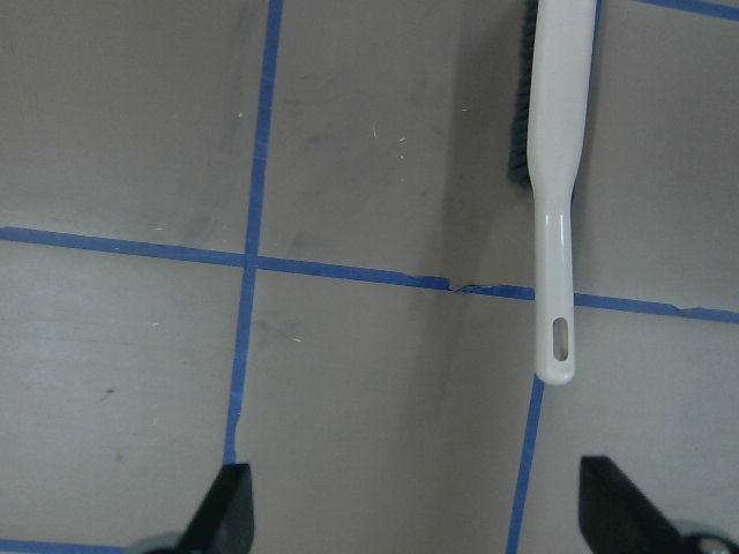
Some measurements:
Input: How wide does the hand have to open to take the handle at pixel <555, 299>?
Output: 0.022 m
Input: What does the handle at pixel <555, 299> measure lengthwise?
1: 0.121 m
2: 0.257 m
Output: 1
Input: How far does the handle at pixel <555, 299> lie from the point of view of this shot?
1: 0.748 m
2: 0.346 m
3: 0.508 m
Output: 2
